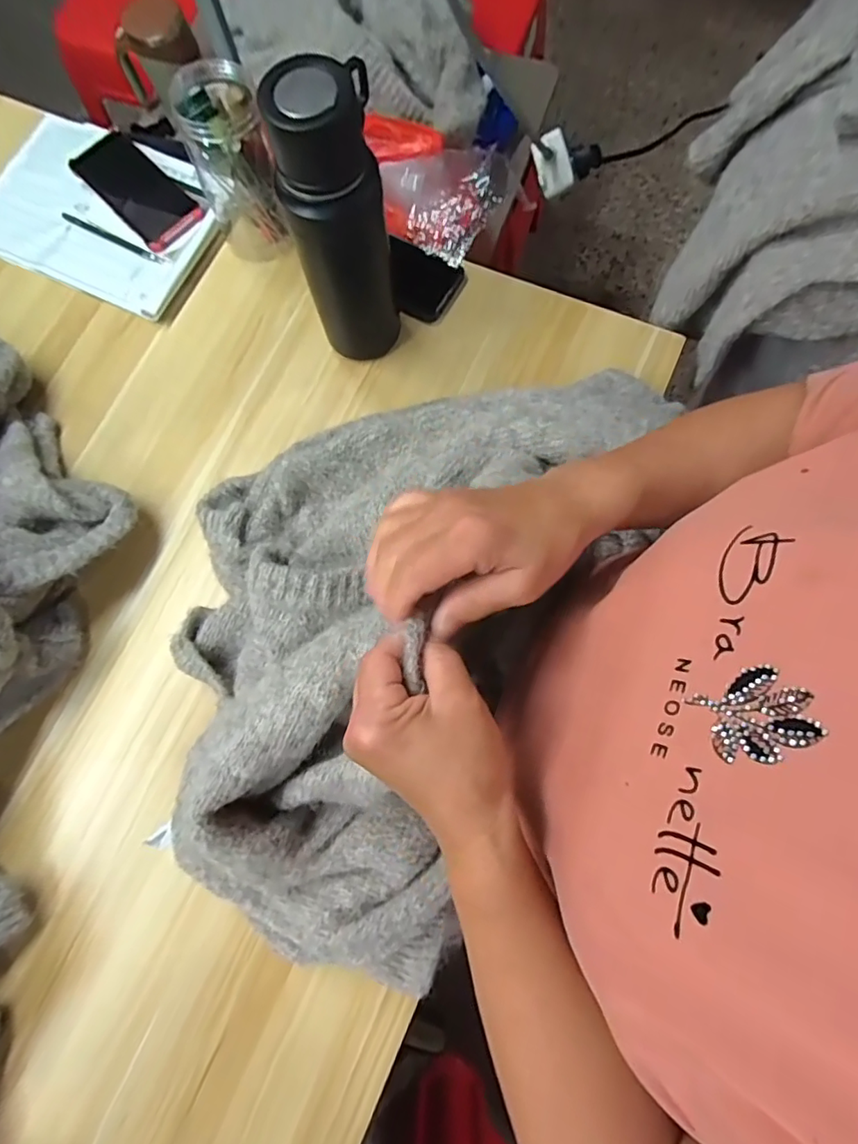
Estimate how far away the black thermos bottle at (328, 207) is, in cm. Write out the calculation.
Opposite edges: (306, 54), (347, 358)
Actual span parallel to the image plane ≈ 27.9 cm
Span in the image = √((347 - 306)² + (358 - 54)²) = 307 px
Focal length ≈ 520 px
Distance from the camera = focal length × actual span / span in the image = 520 × 27.9 / 307 = 47.3 cm
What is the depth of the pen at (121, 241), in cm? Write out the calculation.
Opposite edges: (61, 214), (164, 262)
Actual span parallel to the image plane ≈ 13.7 cm
Span in the image = √((164 - 61)² + (262 - 214)²) = 114 px
Distance from the camera = focal length × actual span / span in the image = 520 × 13.7 / 114 = 62.5 cm
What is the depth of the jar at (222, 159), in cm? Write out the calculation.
Opposite edges: (200, 59), (258, 261)
Actual span parallel to the image plane ≈ 22.2 cm
Span in the image = √((258 - 200)² + (261 - 59)²) = 210 px
Distance from the camera = focal length × actual span / span in the image = 520 × 22.2 / 210 = 55.0 cm
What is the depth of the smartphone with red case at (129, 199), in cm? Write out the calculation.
Opposite edges: (91, 145), (183, 235)
Actual span parallel to the image plane ≈ 15.5 cm
Span in the image = √((183 - 91)² + (235 - 145)²) = 129 px
Distance from the camera = focal length × actual span / span in the image = 520 × 15.5 / 129 = 62.5 cm
